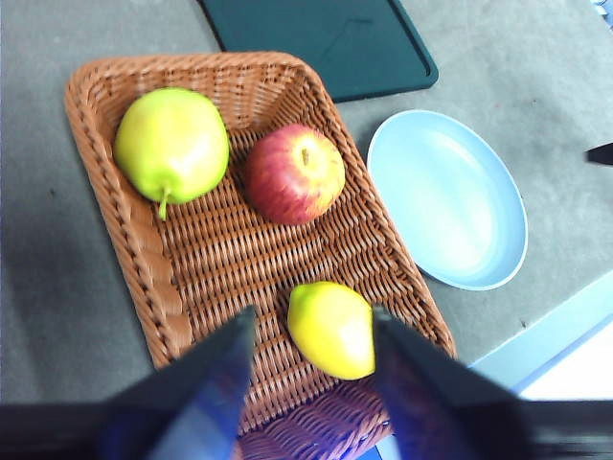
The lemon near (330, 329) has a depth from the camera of 28 cm.
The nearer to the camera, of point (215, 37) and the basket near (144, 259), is the basket near (144, 259).
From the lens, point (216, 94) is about 35 cm away.
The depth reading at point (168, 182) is 28 cm.
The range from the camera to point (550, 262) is 50 cm.
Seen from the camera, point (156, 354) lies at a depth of 24 cm.
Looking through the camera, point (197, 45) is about 41 cm away.
